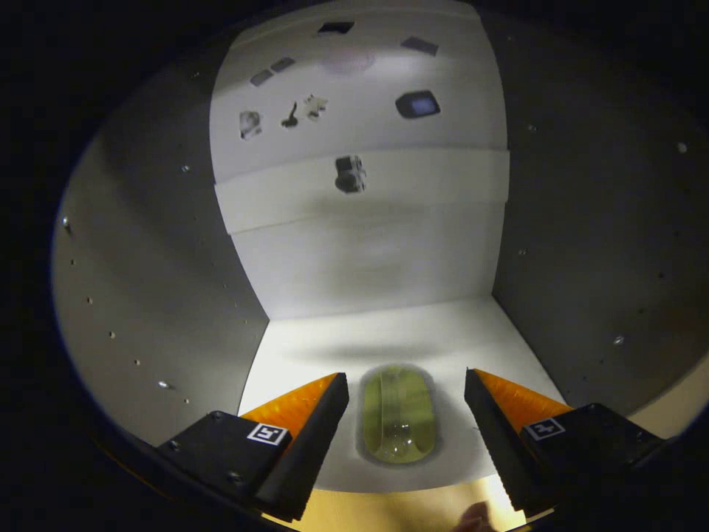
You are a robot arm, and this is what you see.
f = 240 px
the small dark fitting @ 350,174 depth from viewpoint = 24.2 cm
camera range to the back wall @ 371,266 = 30.2 cm
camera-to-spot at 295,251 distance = 29.2 cm
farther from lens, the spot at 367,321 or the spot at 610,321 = the spot at 367,321
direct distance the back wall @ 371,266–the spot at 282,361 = 18.1 cm
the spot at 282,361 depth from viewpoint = 27.8 cm
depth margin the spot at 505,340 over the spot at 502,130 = 4.1 cm
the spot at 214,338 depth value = 22.2 cm
